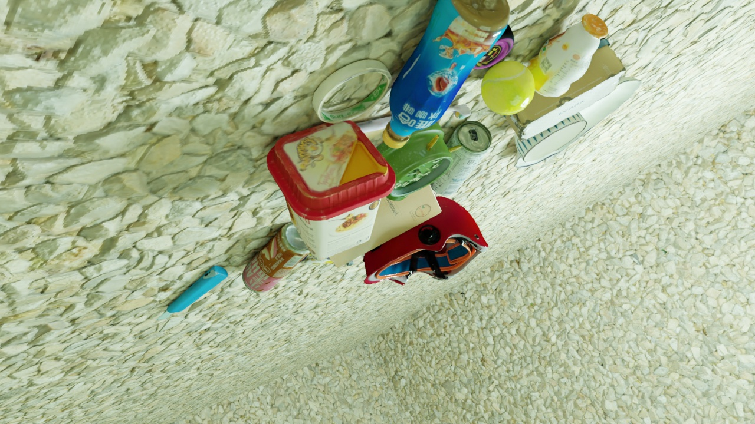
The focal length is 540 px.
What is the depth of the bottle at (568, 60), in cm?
67.2
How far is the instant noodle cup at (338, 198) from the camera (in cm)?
60.5
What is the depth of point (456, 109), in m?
0.668
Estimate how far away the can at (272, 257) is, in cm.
86.4
